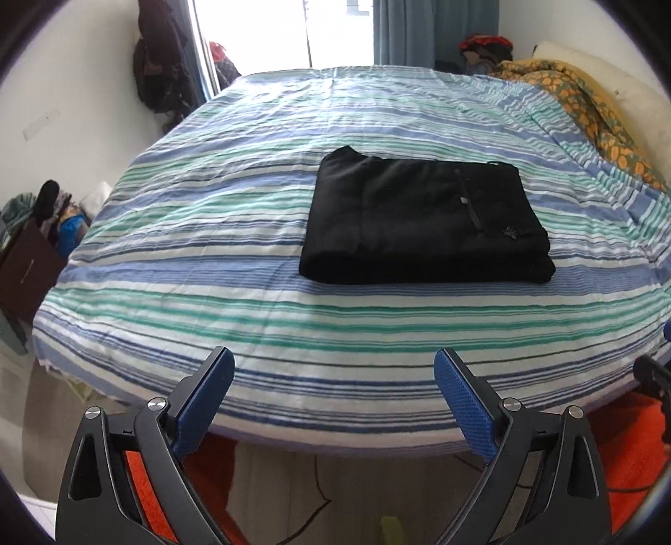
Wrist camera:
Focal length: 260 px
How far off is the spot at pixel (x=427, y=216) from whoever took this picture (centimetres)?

30 centimetres.

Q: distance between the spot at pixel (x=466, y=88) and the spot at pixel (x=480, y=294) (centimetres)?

123 centimetres.

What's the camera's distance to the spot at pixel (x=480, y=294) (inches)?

10 inches.

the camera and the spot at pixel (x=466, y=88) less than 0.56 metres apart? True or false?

False.

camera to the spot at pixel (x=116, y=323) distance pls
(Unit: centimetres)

26 centimetres.

